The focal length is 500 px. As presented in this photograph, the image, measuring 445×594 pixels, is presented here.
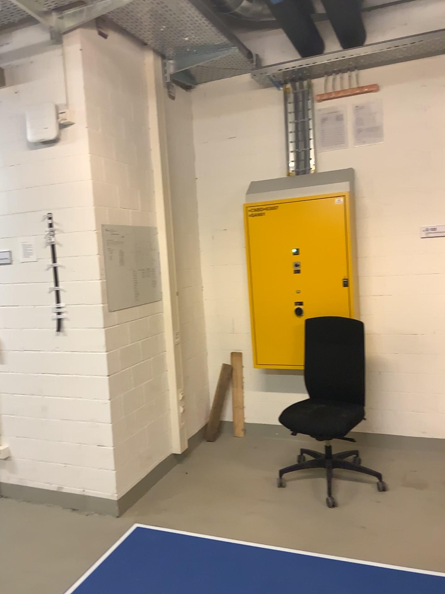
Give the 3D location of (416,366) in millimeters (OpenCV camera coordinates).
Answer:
(1462, 524, 3778)

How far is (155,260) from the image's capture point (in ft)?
11.7

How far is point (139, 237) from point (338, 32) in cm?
195

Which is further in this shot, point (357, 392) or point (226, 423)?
point (226, 423)

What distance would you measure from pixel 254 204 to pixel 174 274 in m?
0.83

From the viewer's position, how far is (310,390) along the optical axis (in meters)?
3.63

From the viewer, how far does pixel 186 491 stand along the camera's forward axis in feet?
11.2

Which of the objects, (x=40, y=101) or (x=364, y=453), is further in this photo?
(x=364, y=453)

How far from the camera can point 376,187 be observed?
376 centimetres

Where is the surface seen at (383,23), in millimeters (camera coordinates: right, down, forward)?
(1176, -1995, 3620)

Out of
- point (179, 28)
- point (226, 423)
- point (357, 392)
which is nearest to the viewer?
point (179, 28)

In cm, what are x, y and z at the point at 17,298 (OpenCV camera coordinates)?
(-134, 1, 326)

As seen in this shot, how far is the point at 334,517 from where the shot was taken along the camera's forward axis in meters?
2.98

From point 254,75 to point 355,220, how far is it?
1367 mm

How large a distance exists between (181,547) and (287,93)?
344 centimetres

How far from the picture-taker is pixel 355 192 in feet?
12.5

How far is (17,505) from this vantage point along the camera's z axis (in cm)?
333

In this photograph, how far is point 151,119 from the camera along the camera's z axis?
3.48 m

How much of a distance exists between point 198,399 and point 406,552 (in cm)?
210

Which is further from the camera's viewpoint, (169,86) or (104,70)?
(169,86)

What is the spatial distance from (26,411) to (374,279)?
105 inches

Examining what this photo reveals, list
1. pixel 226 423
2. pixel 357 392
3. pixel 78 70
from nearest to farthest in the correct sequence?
pixel 78 70 < pixel 357 392 < pixel 226 423

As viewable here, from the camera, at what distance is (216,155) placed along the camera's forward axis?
13.8 feet
